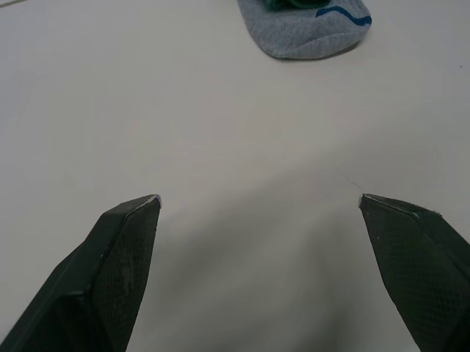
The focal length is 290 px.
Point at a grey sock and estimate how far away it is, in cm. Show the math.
Pixel: (292, 33)
Opposite edges: (248, 29), (368, 29)
Apparent size = 368 - 248 = 120 px
Actual size ≈ 7.8 cm
Distance = focal length * actual size / apparent size = 290 * 7.8 / 120 = 18.9 cm
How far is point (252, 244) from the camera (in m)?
0.127
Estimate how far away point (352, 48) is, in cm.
19.1
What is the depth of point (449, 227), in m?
0.068
